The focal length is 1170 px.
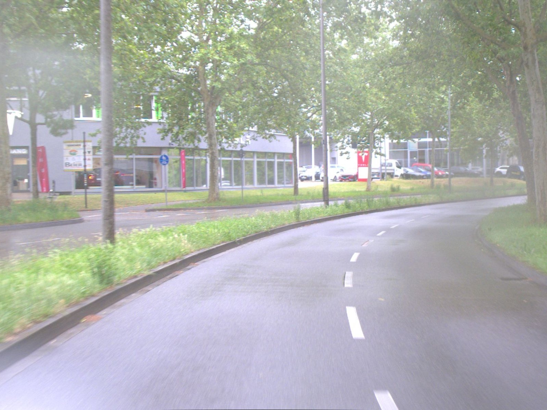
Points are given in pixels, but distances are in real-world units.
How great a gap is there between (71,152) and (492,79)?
31.0m

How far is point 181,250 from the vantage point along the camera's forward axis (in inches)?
841

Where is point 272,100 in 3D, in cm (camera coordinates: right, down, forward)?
(-5, -609, 6906)

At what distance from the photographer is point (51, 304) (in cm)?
1209

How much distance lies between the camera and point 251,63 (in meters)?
59.0

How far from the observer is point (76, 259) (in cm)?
1821

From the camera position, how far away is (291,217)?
40.6 metres

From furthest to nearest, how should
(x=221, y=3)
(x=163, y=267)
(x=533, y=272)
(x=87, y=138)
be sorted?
(x=87, y=138) > (x=221, y=3) > (x=533, y=272) > (x=163, y=267)

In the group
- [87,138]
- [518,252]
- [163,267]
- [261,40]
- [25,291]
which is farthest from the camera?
[87,138]

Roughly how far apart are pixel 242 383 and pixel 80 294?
4339 millimetres

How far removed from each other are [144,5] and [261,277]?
25344 mm

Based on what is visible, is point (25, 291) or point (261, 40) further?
point (261, 40)

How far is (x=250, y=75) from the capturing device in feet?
215

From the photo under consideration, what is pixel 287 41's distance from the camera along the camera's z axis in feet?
216

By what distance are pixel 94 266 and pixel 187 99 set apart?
51.9m

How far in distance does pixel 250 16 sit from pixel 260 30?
1.40m

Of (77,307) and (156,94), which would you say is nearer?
(77,307)

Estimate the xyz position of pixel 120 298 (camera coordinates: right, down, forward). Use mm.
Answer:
(-1911, 1161, 14574)

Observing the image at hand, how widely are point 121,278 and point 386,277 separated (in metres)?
6.18

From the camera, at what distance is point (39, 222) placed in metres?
37.7

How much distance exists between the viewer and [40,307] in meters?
11.6

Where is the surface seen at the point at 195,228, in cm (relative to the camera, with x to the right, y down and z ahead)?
(-180, 52, 2686)

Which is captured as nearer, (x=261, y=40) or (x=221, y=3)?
(x=221, y=3)
